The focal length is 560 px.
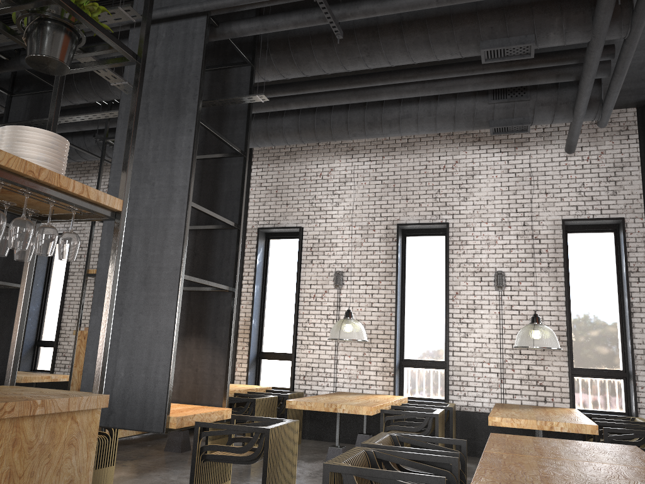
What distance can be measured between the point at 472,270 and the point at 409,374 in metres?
1.87

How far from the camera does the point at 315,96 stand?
7.30 meters

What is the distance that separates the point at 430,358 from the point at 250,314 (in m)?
3.02

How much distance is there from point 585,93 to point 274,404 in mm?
5268

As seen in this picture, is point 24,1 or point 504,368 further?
point 504,368

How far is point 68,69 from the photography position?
2925 mm

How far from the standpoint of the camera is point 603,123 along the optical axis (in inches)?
275

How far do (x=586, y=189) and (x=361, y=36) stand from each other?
4.39 metres

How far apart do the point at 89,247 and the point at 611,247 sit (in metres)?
7.26

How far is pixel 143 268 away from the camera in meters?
4.65

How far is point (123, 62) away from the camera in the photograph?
320cm

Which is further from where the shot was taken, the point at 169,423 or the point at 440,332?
the point at 440,332

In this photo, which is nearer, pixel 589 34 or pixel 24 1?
pixel 24 1

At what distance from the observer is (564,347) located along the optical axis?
771 cm

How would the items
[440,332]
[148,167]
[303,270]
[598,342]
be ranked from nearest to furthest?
[148,167] < [598,342] < [440,332] < [303,270]

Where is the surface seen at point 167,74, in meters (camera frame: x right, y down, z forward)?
(-1.40, -1.40, 5.03)

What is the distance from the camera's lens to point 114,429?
524cm

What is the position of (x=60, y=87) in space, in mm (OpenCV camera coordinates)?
(-1564, -856, 3337)

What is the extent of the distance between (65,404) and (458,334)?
6567 millimetres

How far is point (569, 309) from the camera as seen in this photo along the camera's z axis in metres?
8.03

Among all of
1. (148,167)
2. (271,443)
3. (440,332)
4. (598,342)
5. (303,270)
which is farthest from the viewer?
(303,270)

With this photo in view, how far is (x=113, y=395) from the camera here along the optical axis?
4479 millimetres

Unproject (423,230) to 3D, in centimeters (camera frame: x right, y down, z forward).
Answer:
(162, 1, 893)
